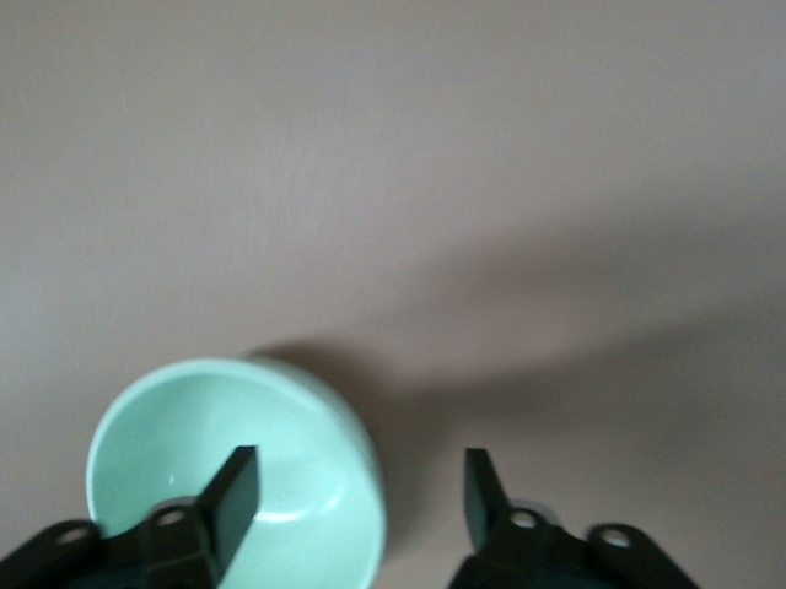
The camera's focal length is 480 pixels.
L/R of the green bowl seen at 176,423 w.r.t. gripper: left
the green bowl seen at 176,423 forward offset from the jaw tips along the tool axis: 7.1 centimeters
